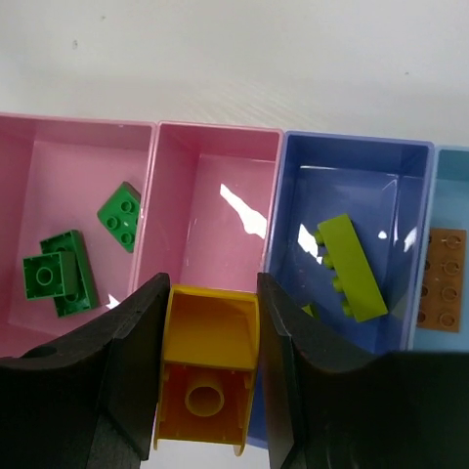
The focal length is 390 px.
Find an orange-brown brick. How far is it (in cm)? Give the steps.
Location: (442, 278)
Edges: (438, 329), (447, 229)
Size in the image = √((447 − 438)² + (329 − 229)²) = 100 px
True size ≈ 6.2 cm
Distance = focal length × true size ÷ size in the image = 390 × 6.2 ÷ 100 = 24.2 cm
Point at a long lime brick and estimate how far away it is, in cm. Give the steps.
Location: (353, 266)
Edges: (328, 219), (369, 318)
Size in the image = √((369 − 328)² + (318 − 219)²) = 107 px
True size ≈ 6.3 cm
Distance = focal length × true size ÷ size in the image = 390 × 6.3 ÷ 107 = 23.0 cm
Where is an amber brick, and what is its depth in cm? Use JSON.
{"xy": [209, 371], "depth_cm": 13.1}
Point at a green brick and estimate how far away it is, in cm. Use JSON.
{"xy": [58, 276], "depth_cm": 27.8}
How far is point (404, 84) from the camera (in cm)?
25.7
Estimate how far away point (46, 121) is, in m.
0.248
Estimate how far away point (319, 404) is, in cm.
5.0
